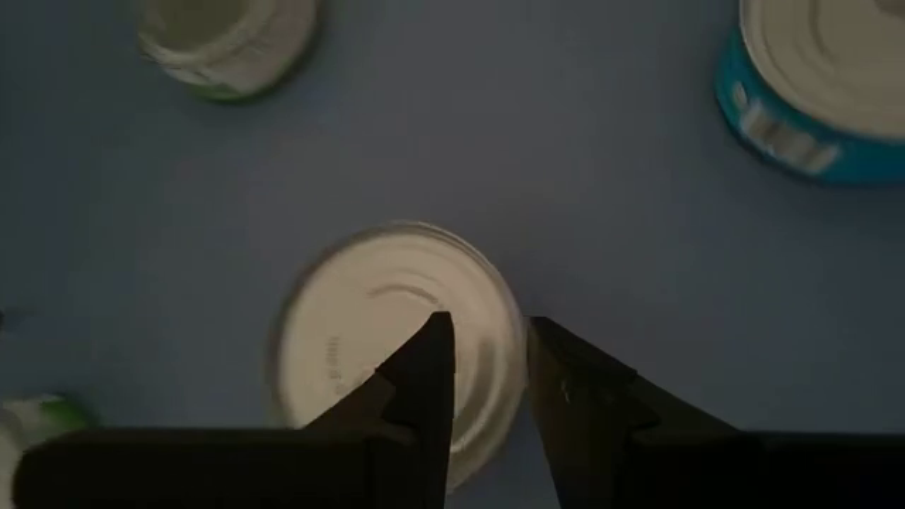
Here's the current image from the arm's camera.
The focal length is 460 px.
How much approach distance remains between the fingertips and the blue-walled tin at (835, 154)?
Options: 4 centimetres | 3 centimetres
4 centimetres
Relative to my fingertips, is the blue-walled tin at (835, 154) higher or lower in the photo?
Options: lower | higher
higher
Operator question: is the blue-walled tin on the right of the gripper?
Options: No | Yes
Yes
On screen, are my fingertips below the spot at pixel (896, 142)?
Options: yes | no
yes
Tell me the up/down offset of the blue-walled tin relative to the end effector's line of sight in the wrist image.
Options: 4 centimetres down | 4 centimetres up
4 centimetres up
